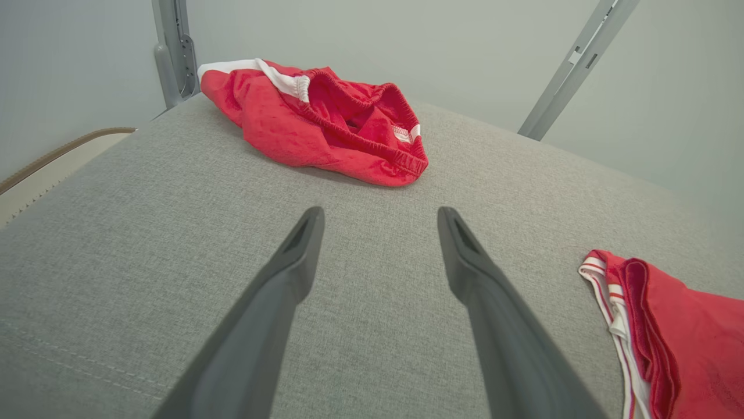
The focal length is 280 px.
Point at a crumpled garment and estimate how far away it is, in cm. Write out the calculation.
Position in the image: (326, 128)
Opposite edges: (203, 94), (422, 141)
Apparent size = √((422 - 203)² + (141 - 94)²) = 224 px
True size ≈ 23.9 cm
Distance from the camera = focal length × true size / apparent size = 280 × 23.9 / 224 = 29.9 cm
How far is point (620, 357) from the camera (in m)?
0.217
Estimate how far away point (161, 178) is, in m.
0.238
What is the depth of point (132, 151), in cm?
26.1
